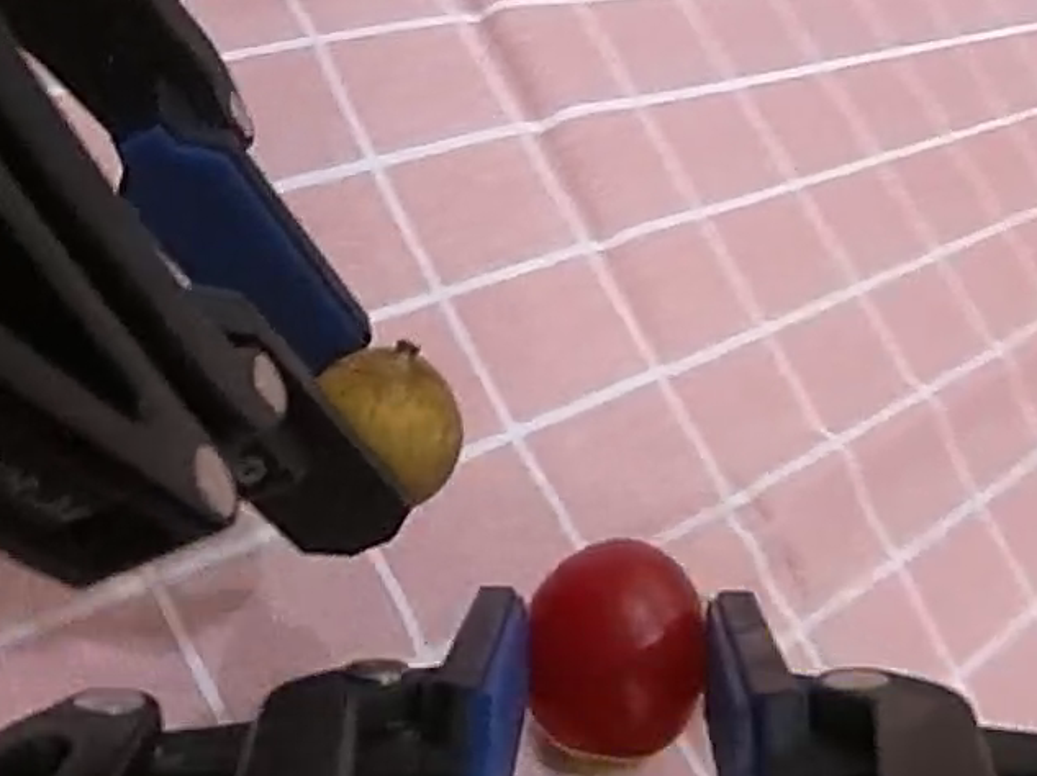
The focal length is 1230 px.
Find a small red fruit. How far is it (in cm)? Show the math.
Location: (615, 619)
Opposite edges: (617, 539), (617, 760)
Span in the image = 760 - 539 = 221 px
True span ≈ 2.8 cm
Depth = focal length · true span / span in the image = 1230 · 2.8 / 221 = 15.6 cm
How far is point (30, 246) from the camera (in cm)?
9.2
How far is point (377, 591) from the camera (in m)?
0.251
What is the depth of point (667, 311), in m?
0.328
